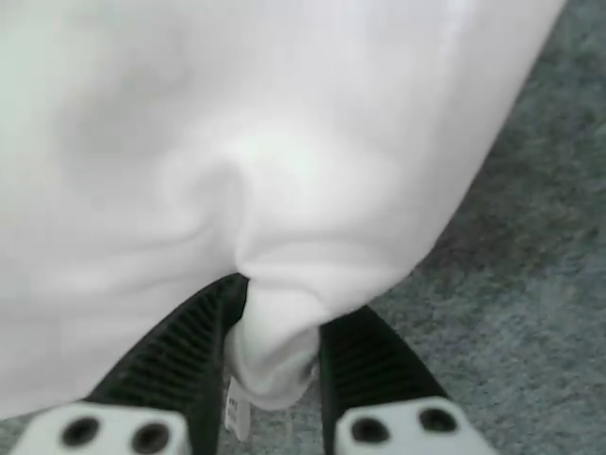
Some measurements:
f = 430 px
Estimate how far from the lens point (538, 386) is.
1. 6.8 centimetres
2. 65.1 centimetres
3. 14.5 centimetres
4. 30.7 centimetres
3.
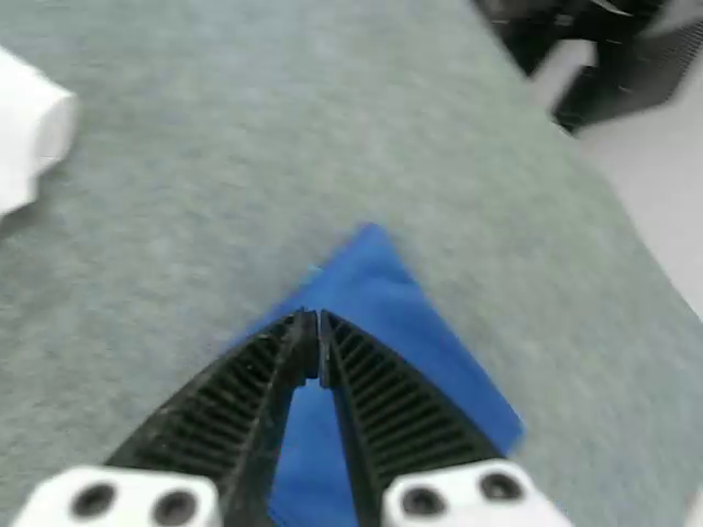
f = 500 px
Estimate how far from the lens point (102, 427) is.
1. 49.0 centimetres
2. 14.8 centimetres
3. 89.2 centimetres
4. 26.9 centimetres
4.
